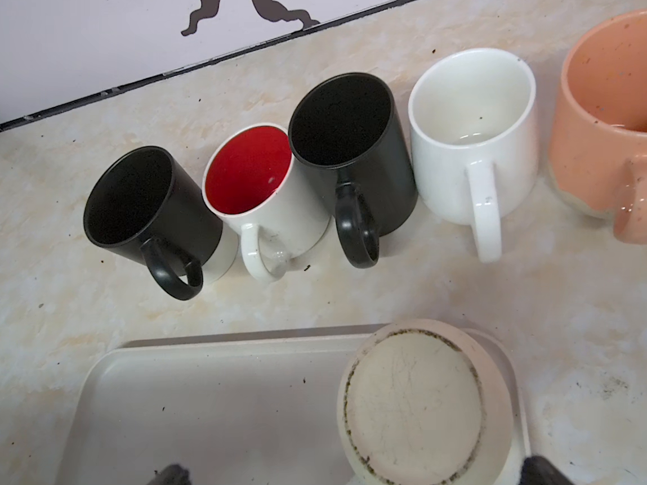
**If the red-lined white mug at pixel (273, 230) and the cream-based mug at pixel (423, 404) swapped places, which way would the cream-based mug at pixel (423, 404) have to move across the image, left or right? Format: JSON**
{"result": "left"}

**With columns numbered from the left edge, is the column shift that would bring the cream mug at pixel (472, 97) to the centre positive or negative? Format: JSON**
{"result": "negative"}

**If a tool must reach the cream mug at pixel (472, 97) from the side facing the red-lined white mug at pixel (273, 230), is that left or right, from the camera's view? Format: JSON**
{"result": "left"}

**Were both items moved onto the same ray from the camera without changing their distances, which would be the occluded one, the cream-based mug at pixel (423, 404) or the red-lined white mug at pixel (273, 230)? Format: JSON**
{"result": "the red-lined white mug"}

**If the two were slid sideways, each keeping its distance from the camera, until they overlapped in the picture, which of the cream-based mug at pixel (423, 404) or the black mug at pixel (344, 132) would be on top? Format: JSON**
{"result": "the cream-based mug"}

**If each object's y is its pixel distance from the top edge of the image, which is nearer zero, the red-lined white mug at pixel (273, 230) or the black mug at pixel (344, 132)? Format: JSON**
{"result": "the black mug"}

